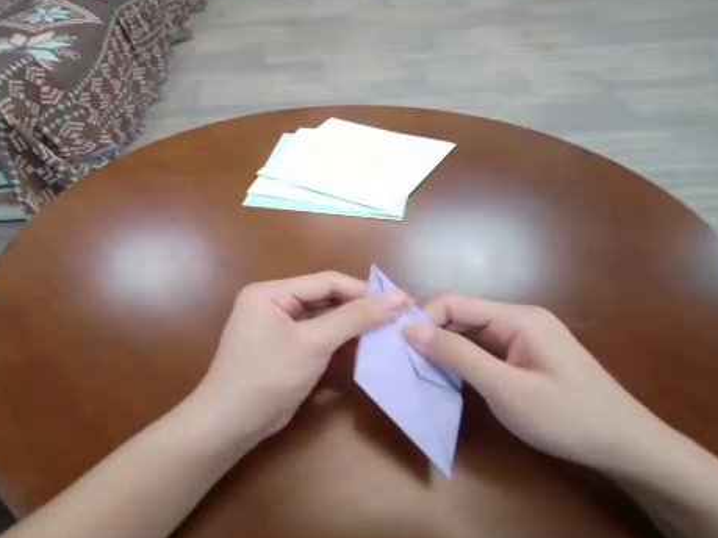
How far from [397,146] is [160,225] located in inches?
10.40

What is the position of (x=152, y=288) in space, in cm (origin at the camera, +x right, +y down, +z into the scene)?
(-16.6, 2.1, 37.8)

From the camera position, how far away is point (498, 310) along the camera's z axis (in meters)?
0.261

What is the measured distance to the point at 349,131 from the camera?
0.532 m

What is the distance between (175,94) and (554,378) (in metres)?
2.118

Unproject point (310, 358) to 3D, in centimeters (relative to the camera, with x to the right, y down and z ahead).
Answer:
(-2.4, 5.5, 23.4)

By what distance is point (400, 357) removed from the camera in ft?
0.851

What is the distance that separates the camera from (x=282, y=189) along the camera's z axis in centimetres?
46.2

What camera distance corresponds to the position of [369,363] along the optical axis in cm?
25.8

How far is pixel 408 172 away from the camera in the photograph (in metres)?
0.487

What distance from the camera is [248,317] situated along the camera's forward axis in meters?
0.253

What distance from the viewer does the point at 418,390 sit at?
0.850 feet

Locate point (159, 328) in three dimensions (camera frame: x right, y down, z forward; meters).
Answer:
(-0.148, 0.059, 0.350)

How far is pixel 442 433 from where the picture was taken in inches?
10.26
